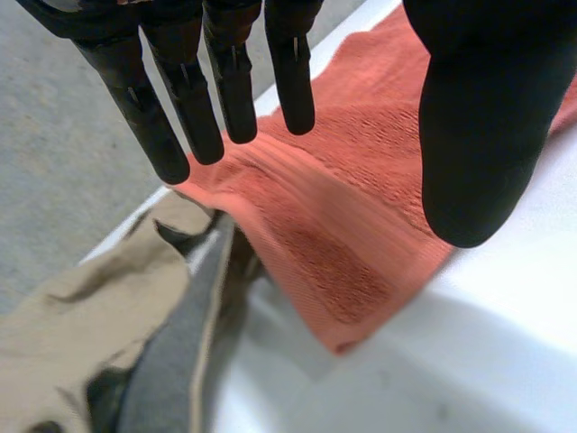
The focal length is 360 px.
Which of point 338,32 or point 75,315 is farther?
point 338,32

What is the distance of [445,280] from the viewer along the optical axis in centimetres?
15.4

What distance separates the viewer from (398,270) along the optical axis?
0.559 feet

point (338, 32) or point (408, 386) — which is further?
point (338, 32)

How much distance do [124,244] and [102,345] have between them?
3.04 inches

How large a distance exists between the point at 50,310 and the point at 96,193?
11.72 inches

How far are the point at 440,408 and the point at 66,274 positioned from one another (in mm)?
367

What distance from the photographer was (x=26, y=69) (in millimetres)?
507

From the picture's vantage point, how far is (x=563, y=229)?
141 mm

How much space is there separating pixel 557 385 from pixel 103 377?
18.4cm

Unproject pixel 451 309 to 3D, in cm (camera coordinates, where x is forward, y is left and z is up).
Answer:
(14.3, -6.6, -3.7)

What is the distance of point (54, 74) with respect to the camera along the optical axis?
525mm

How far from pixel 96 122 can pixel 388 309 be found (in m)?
0.573

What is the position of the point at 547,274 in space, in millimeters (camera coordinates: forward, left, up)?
(132, -97, -21)

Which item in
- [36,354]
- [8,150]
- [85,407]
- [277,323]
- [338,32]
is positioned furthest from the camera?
[338,32]

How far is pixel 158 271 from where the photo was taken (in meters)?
0.282

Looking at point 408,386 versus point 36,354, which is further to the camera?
point 36,354

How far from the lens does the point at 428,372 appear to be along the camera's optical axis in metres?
0.130

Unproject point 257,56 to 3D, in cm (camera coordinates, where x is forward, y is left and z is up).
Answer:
(69.0, 6.3, 31.9)

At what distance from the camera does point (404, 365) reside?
137 millimetres

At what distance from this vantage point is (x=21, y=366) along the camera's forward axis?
0.257 metres

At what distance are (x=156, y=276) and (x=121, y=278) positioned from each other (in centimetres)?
4.4

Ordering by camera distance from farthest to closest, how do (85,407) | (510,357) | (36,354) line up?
(36,354), (85,407), (510,357)
